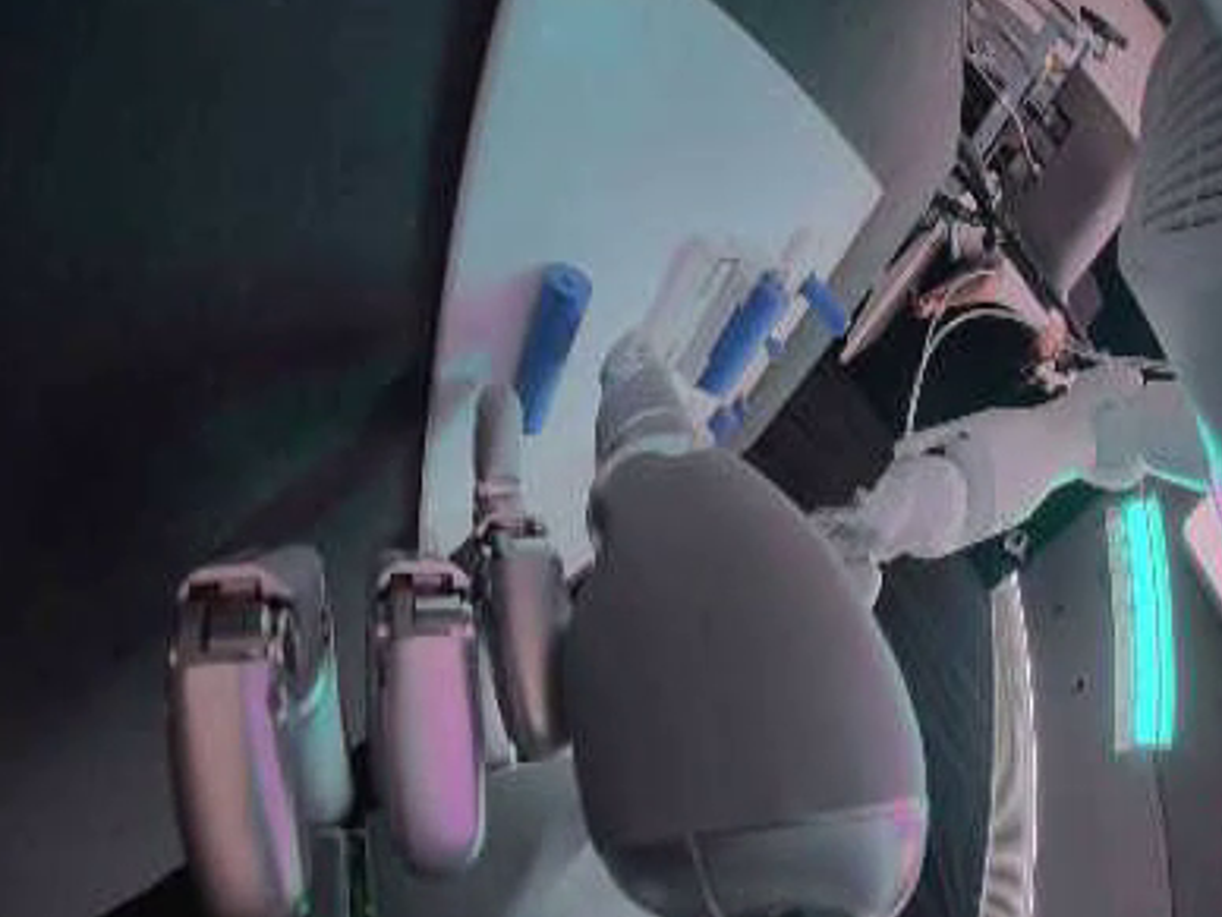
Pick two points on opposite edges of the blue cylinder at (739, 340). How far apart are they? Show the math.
Physical span ~ 6.1 cm
Endpoints: (708, 388), (779, 280)
Span in pixels = sqrt((779 - 708)**2 + (388 - 280)**2) = 129 px
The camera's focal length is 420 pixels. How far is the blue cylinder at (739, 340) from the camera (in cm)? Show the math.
Depth = focal length * physical span / span in pixels = 420 * 6.1 / 129 = 19.9 cm
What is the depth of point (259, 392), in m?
0.083
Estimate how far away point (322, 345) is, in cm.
8.8
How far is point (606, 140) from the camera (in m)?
0.099
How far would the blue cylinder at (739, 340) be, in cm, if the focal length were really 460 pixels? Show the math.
Depth = focal length * physical span / span in pixels = 460 * 6.1 / 129 = 21.8 cm
